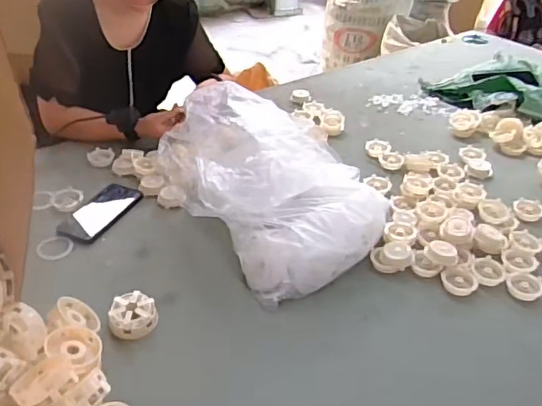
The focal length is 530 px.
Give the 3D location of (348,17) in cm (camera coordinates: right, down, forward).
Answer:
(38.6, -92.7, 265.4)

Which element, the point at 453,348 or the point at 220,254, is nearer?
the point at 453,348

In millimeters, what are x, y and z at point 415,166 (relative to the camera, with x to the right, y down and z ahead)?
(301, -76, 1109)

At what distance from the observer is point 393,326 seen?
0.767 metres

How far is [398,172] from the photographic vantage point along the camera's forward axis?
43.57 inches

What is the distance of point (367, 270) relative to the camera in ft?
2.844

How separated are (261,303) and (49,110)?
0.700m

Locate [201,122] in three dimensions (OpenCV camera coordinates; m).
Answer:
(-0.130, -0.150, 0.982)

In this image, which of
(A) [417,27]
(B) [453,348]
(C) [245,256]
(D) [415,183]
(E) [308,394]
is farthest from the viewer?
(A) [417,27]

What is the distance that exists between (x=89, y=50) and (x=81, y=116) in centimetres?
15.0

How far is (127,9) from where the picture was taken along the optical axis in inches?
46.41

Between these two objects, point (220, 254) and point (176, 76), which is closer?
point (220, 254)

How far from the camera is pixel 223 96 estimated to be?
1000mm

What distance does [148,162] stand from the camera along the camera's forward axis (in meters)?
1.067

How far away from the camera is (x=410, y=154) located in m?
1.152

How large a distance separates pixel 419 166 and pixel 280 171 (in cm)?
37.6

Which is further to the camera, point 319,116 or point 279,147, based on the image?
point 319,116

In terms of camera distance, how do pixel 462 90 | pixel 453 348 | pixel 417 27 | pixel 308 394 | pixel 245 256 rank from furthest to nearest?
pixel 417 27 > pixel 462 90 > pixel 245 256 > pixel 453 348 > pixel 308 394

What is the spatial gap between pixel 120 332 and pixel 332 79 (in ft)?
3.456

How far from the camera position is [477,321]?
31.40 inches

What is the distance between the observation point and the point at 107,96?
1268mm

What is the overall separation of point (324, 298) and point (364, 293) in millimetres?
63

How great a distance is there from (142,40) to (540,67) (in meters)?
1.052
